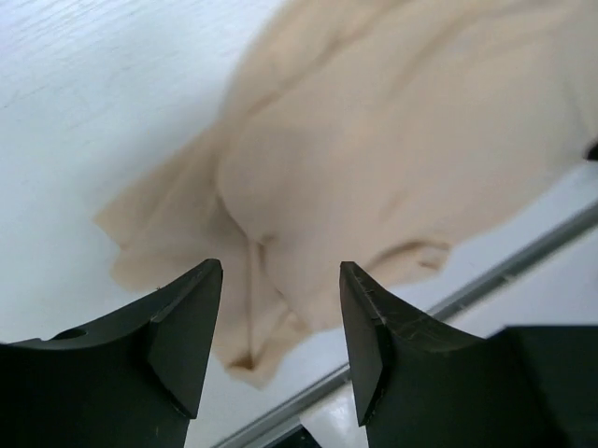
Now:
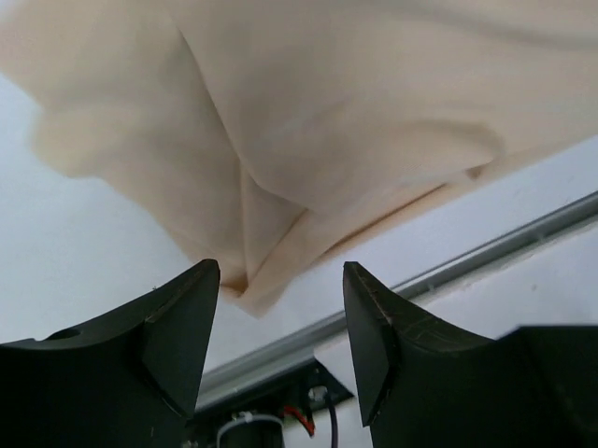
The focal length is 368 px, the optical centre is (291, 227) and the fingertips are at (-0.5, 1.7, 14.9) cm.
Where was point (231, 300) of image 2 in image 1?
[240, 376]
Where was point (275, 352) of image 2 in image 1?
[269, 423]
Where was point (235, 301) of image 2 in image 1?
[243, 375]
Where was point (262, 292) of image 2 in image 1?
[264, 367]
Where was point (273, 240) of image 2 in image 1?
[272, 326]
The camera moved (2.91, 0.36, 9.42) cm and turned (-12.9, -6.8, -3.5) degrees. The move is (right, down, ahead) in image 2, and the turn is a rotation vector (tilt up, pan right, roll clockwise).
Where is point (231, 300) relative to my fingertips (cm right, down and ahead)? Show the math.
Match in image 1: (240, 376)
Lens distortion: small
With the camera's turn undone = (240, 376) rotated by (12.9, 6.8, 3.5) degrees = (280, 283)
Shift in x = 280 − 231 = 49 px
Pixels from centre = 280 − 291 = -11 px
Depth = (focal length × move right − pixels from centre × move ahead) ÷ shift = (368 × 2.91 − (-11) × 9.42) ÷ 49 = (1070.88 − (-103.62)) ÷ 49 = 1174.5 ÷ 49 = 24.0 cm
Right of the camera = (x − centre x) × depth ÷ focal length = (231 − 291) × 24.0 ÷ 368 = -3.9 cm
Down from the camera = (y − centre y) × depth ÷ focal length = (300 − 227) × 24.0 ÷ 368 = 4.8 cm
Offset = (right, down, depth) − fingertips = (-3.9, 4.8, 24.0) − (-0.5, 1.7, 14.9) = (-3.4, 3.1, 9.1) cm
Between the fingers? no
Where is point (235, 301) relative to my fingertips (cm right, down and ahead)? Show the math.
Match in image 1: (243, 375)
Lens distortion: small
With the camera's turn undone = (243, 375) rotated by (12.9, 6.8, 3.5) degrees = (283, 283)
Shift in x = 283 − 235 = 48 px
Pixels from centre = 283 − 291 = -8 px
Depth = (focal length × move right − pixels from centre × move ahead) ÷ shift = (368 × 2.91 − (-8) × 9.42) ÷ 48 = (1070.88 − (-75.36)) ÷ 48 = 1146.24 ÷ 48 = 23.9 cm
Right of the camera = (x − centre x) × depth ÷ focal length = (235 − 291) × 23.9 ÷ 368 = -3.6 cm
Down from the camera = (y − centre y) × depth ÷ focal length = (301 − 227) × 23.9 ÷ 368 = 4.8 cm
Offset = (right, down, depth) − fingertips = (-3.6, 4.8, 23.9) − (-0.5, 1.7, 14.9) = (-3.1, 3.1, 9.0) cm
Between the fingers? no
